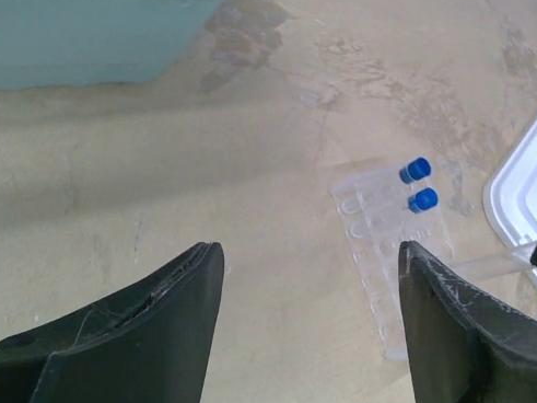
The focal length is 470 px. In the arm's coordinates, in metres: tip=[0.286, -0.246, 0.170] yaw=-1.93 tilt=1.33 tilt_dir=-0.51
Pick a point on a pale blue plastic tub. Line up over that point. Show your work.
Pale blue plastic tub: pixel (12, 4)
Where the gripper would land: (171, 320)
Gap right in the image ≈ -0.104 m
Gap up in the image ≈ 0.091 m
Image right, in the arm's axes = (cos(yaw), sin(yaw)) = (cos(-1.93), sin(-1.93)) = (-0.352, -0.936)
Image up, in the arm's axes = (-sin(yaw), cos(yaw)) = (0.936, -0.352)
Move = gap right × image right + gap up × image up = -0.104 × (-0.352, -0.936) + 0.091 × (0.936, -0.352) = (0.122, 0.065) m
New position = tip + move = (0.286, -0.246) + (0.122, 0.065) = (0.408, -0.181) m
Length of the move = √(0.122² + 0.065²) = 0.138 m
Already lined up (within 0.02 m)? 0.138 ≥ 0.02, so no
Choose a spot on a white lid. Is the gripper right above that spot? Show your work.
White lid: pixel (534, 187)
Where the gripper would land: (171, 320)
Gap right in the image ≈ 0.343 m
Gap up in the image ≈ 0.158 m
Image right, in the arm's axes = (cos(yaw), sin(yaw)) = (cos(-1.93), sin(-1.93)) = (-0.352, -0.936)
Image up, in the arm's axes = (-sin(yaw), cos(yaw)) = (0.936, -0.352)
Move = gap right × image right + gap up × image up = 0.343 × (-0.352, -0.936) + 0.158 × (0.936, -0.352) = (0.027, -0.377) m
New position = tip + move = (0.286, -0.246) + (0.027, -0.377) = (0.313, -0.623) m
Length of the move = √(0.027² + (-0.377)²) = 0.378 m
Lined up (within 0.02 m)? 0.378 ≥ 0.02, so no
